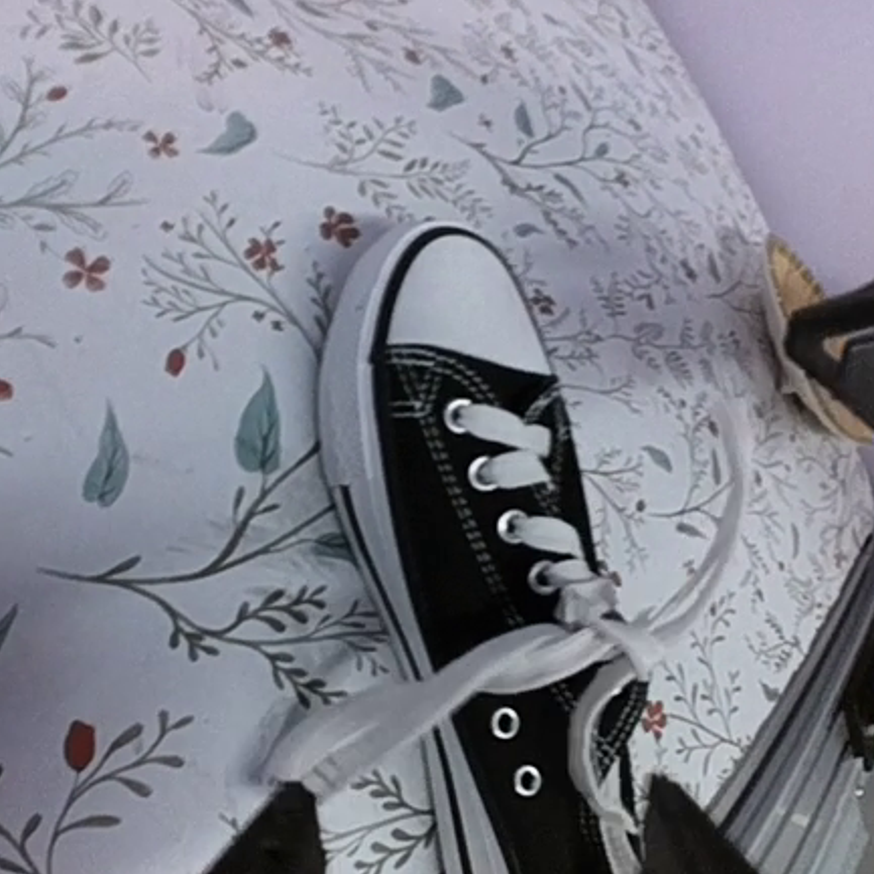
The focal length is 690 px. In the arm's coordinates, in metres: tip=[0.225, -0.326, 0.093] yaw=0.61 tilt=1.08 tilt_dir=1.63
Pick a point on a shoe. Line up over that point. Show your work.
Shoe: pixel (451, 463)
Going straight down, the gripper lands at: (237, 778)
Error right in the image ≈ 0.037 m
Error up in the image ≈ 0.083 m
Image right, in the arm's axes = (cos(yaw), sin(yaw)) = (cos(0.61), sin(0.61)) = (0.820, 0.573)
Image up, in the arm's axes = (-sin(yaw), cos(yaw)) = (-0.573, 0.820)
Move = error right × image right + error up × image up = 0.037 × (0.820, 0.573) + 0.083 × (-0.573, 0.820) = (-0.017, 0.089) m
Target = tip + move = (0.225, -0.326) + (-0.017, 0.089) = (0.208, -0.237) m
Distance to move = √((-0.017)² + 0.089²) = 0.091 m
Lined up before moving (within 0.02 m)? 0.091 ≥ 0.02, so no
